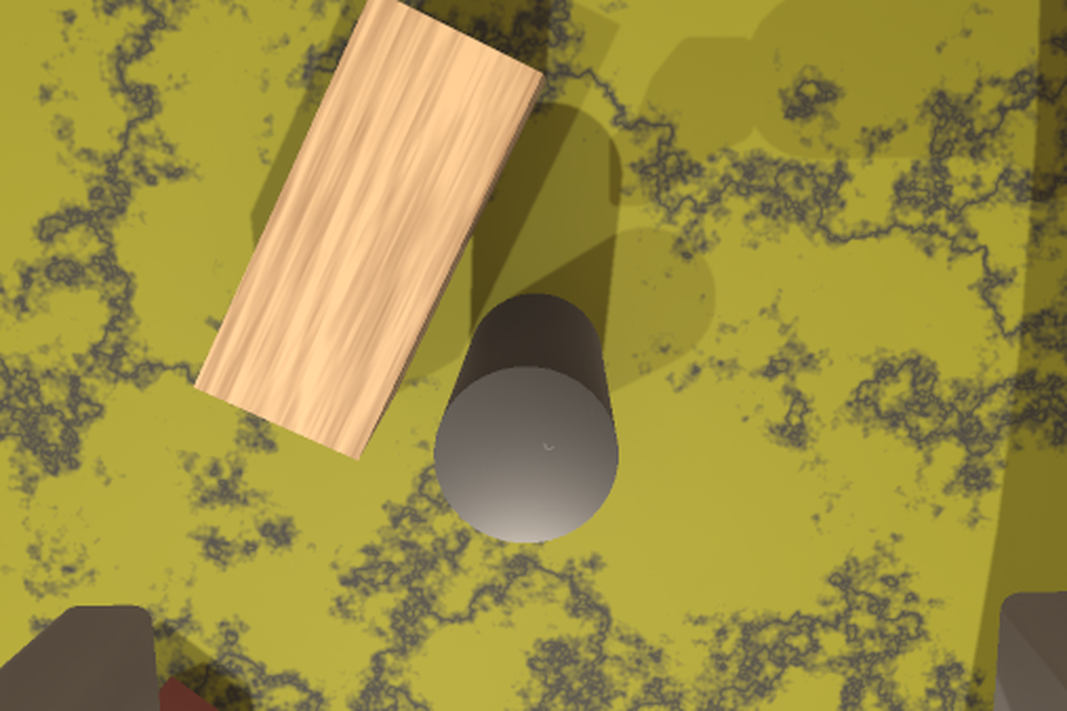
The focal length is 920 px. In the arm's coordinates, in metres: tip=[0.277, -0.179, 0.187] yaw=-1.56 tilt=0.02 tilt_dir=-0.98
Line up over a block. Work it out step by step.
Block: pixel (369, 226)
Where the gripper would land: (570, 404)
Error right in the image: about -0.046 m
Error up in the image: about 0.034 m
Image right, in the arm's axes = (cos(yaw), sin(yaw)) = (cos(-1.56), sin(-1.56)) = (0.011, -1.000)
Image up, in the arm's axes = (-sin(yaw), cos(yaw)) = (1.000, 0.011)
Move = error right * image right + error up * image up = -0.046 * (0.011, -1.000) + 0.034 * (1.000, 0.011) = (0.033, 0.046) m
Goal = tip + move = (0.277, -0.179) + (0.033, 0.046) = (0.310, -0.133) m
Length of the move = sqrt(0.033^2 + 0.046^2) = 0.057 m
Lined up before moving (within 0.02 m)? 0.057 >= 0.02, so no
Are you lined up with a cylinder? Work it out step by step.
Cylinder: pixel (529, 423)
Where the gripper would land: (570, 404)
Error right in the image: about -0.009 m
Error up in the image: about -0.004 m
Image right, in the arm's axes = (cos(yaw), sin(yaw)) = (cos(-1.56), sin(-1.56)) = (0.011, -1.000)
Image up, in the arm's axes = (-sin(yaw), cos(yaw)) = (1.000, 0.011)
Move = error right * image right + error up * image up = -0.009 * (0.011, -1.000) + (-0.004) * (1.000, 0.011) = (-0.004, 0.009) m
Goal = tip + move = (0.277, -0.179) + (-0.004, 0.009) = (0.273, -0.170) m
Length of the move = sqrt((-0.004)^2 + 0.009^2) = 0.010 m
Lined up (within 0.02 m)? 0.010 < 0.02, so yes
